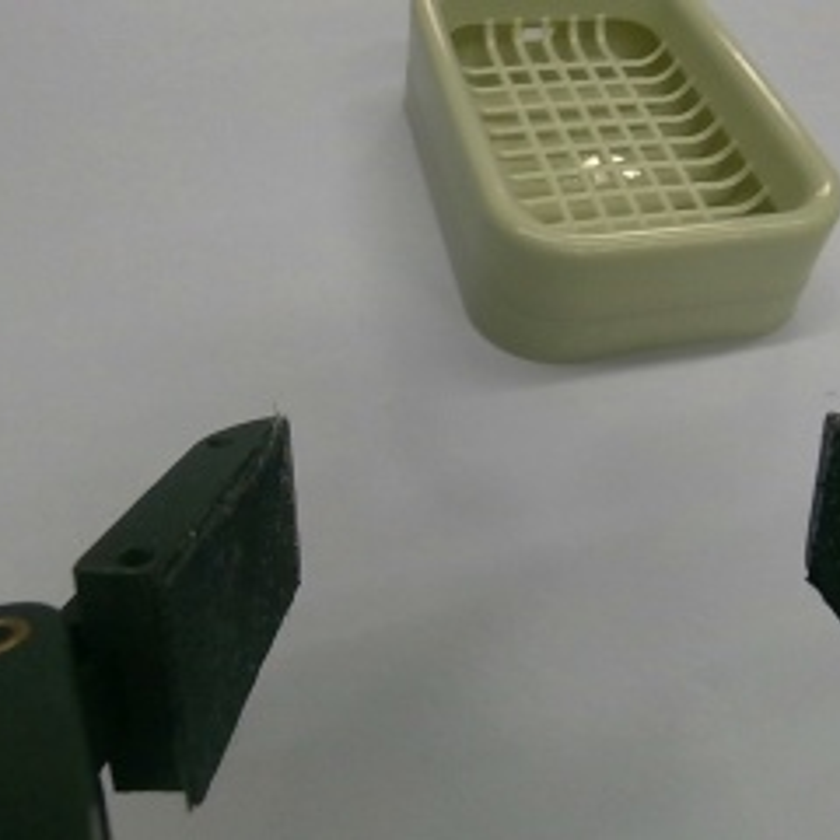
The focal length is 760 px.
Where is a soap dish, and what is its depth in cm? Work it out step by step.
Location: (631, 183)
Endpoints: (428, 180), (838, 180)
Apparent size = 838 - 428 = 410 px
True size ≈ 9.6 cm
Depth = focal length × true size / apparent size = 760 × 9.6 / 410 = 17.8 cm
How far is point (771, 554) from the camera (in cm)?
14.9
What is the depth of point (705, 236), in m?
0.157
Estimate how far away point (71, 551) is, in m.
0.139
